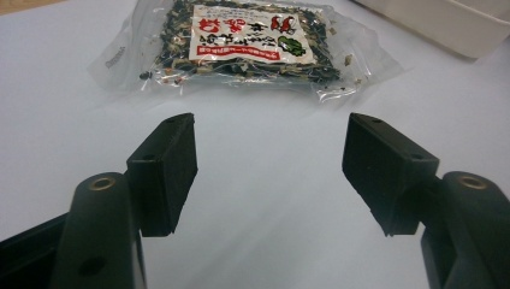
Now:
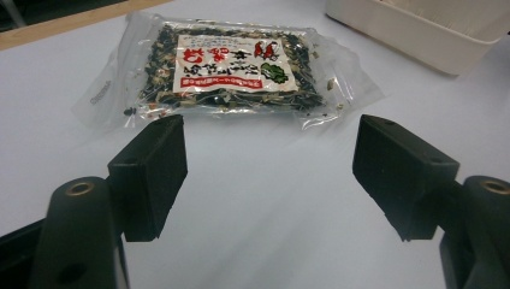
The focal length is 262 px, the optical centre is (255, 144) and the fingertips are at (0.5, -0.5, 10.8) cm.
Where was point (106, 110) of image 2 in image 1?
[121, 74]
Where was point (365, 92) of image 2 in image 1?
[384, 67]
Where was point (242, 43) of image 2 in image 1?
[258, 16]
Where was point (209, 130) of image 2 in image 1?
[225, 99]
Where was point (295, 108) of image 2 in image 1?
[312, 81]
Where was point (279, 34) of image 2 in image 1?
[296, 9]
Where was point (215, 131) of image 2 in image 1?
[231, 100]
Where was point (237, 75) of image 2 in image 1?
[254, 46]
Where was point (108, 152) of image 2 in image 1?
[124, 117]
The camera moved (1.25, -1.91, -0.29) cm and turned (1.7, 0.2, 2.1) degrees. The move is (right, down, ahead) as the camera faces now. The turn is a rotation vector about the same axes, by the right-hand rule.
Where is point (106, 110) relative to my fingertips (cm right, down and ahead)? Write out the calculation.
In image 1: (121, 74)
Lens distortion: small
Corrected for the turn = (121, 74) rotated by (-1.7, -0.2, -2.1) degrees = (118, 87)
Disparity in y = 87 − 110 = -23 px
Pixels from centre = 87 − 144 = -57 px
Depth = (focal length × move down − pixels from centre × move ahead) ÷ disparity = (262 × (-1.91) − (-57) × (-0.29)) ÷ (-23) = (-500.42 − 16.53) ÷ (-23) = -516.95 ÷ (-23) = 22.5 cm
Right of the camera = (x − centre x) × depth ÷ focal length = (106 − 255) × 22.5 ÷ 262 = -12.8 cm
Down from the camera = (y − centre y) × depth ÷ focal length = (110 − 144) × 22.5 ÷ 262 = -2.9 cm
Offset = (right, down, depth) − fingertips = (-12.8, -2.9, 22.5) − (0.5, -0.5, 10.8) = (-13.3, -2.4, 11.7) cm
If I closed now, would that point be between the fingertips? no
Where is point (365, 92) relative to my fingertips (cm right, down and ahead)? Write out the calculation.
In image 1: (384, 67)
Lens distortion: small
Corrected for the turn = (384, 67) rotated by (-1.7, -0.2, -2.1) degrees = (379, 71)
Disparity in y = 71 − 92 = -21 px
Pixels from centre = 71 − 144 = -73 px
Depth = (focal length × move down − pixels from centre × move ahead) ÷ disparity = (262 × (-1.91) − (-73) × (-0.29)) ÷ (-21) = (-500.42 − 21.17) ÷ (-21) = -521.59 ÷ (-21) = 24.8 cm
Right of the camera = (x − centre x) × depth ÷ focal length = (365 − 255) × 24.8 ÷ 262 = 10.4 cm
Down from the camera = (y − centre y) × depth ÷ focal length = (92 − 144) × 24.8 ÷ 262 = -4.9 cm
Offset = (right, down, depth) − fingertips = (10.4, -4.9, 24.8) − (0.5, -0.5, 10.8) = (9.9, -4.4, 14.0) cm
If I closed now, would that point be between the fingertips? no
